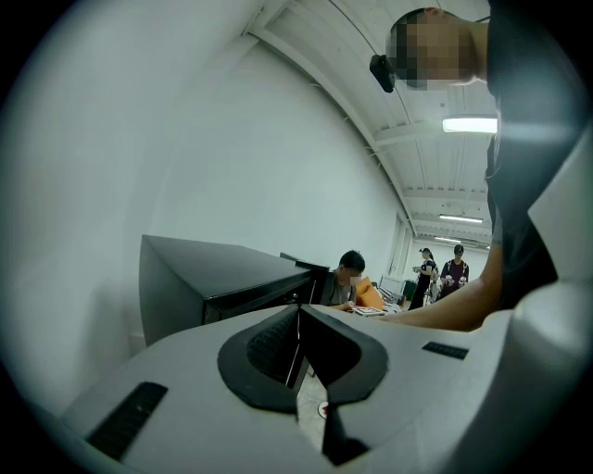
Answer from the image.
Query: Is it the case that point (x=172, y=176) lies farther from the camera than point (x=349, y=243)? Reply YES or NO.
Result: NO
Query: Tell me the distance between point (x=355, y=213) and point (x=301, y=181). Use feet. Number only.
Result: 3.1
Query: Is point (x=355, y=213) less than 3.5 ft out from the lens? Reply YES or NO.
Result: NO
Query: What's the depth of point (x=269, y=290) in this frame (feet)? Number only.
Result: 0.6
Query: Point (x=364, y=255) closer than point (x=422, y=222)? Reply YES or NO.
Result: YES
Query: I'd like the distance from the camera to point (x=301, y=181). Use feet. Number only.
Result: 3.7
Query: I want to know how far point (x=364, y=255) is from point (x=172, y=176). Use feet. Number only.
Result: 7.8
